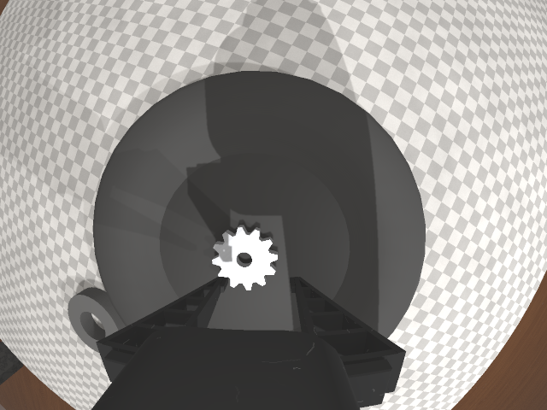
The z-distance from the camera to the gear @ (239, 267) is 176 mm.
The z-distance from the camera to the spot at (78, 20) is 167 mm.
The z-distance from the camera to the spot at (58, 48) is 171 mm.
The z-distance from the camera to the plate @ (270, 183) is 177 mm.
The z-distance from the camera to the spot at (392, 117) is 172 mm.
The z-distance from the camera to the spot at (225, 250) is 175 mm.
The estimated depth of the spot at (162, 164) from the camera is 172 mm.
